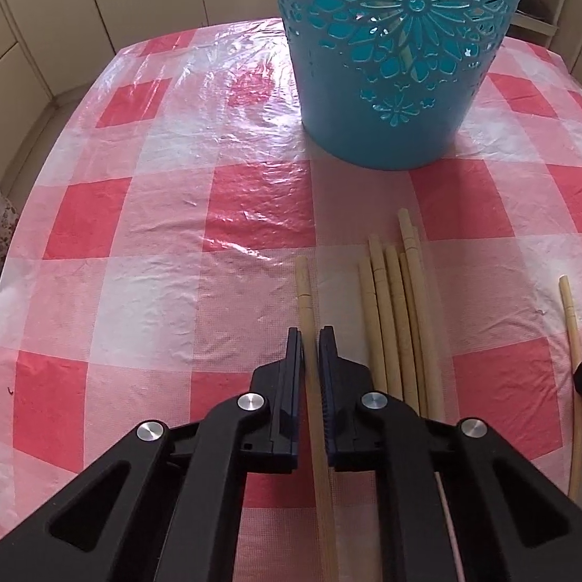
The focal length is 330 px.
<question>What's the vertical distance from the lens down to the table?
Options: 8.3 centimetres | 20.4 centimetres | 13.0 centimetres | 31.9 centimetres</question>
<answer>13.0 centimetres</answer>
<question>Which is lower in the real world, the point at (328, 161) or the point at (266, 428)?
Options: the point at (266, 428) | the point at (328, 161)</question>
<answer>the point at (328, 161)</answer>
